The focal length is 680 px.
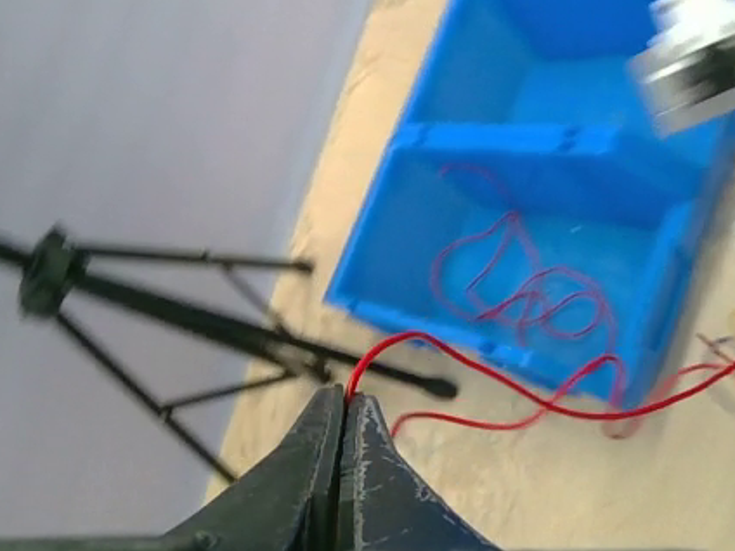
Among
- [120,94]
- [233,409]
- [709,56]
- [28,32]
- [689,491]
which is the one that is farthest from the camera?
[233,409]

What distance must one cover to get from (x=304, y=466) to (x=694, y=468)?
395 millimetres

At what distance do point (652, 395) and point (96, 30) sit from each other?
0.622 meters

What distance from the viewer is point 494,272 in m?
0.579

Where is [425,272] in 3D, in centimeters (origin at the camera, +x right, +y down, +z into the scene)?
(5.2, -0.2, 60.1)

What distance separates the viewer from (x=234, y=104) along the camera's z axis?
2.621 ft

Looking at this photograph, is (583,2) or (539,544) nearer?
(539,544)

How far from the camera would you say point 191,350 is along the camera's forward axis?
77.0cm

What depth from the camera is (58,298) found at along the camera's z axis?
18.23 inches

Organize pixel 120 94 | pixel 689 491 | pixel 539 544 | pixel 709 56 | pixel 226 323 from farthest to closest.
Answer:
pixel 120 94 → pixel 226 323 → pixel 539 544 → pixel 689 491 → pixel 709 56

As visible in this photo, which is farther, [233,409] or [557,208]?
[233,409]

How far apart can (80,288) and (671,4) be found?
399 mm

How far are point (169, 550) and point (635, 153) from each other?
43.4cm

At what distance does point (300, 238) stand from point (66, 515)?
0.385 meters

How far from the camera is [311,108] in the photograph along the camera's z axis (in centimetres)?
87.2

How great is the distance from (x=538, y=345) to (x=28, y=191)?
1.626 feet

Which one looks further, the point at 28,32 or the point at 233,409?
the point at 233,409

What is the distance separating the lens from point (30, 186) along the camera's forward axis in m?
0.656

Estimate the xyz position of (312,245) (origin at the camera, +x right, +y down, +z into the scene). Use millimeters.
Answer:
(-62, -34, 778)

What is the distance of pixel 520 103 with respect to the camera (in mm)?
634

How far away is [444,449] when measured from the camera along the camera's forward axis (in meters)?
0.550

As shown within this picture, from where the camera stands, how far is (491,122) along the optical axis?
0.622 meters

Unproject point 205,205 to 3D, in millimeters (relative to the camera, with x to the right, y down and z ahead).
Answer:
(-184, -80, 778)
